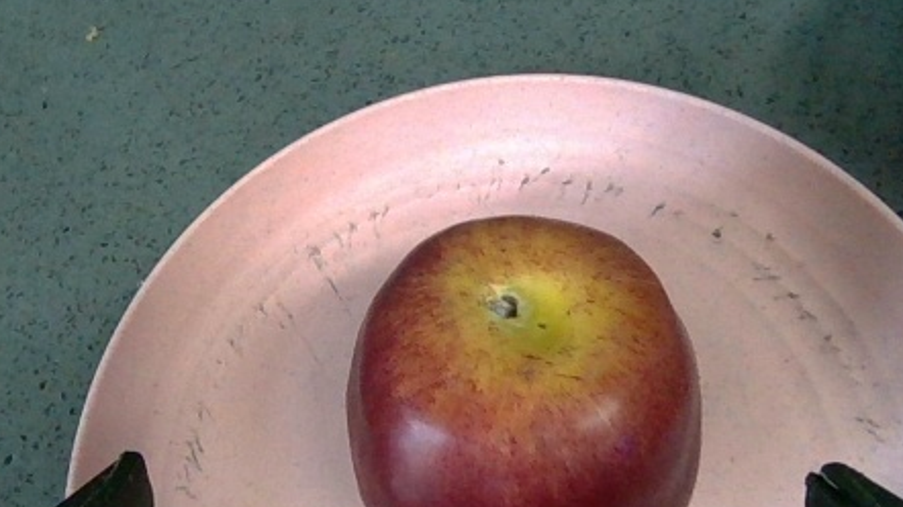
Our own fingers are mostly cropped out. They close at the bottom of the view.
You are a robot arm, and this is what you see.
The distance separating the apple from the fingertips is 5 cm.
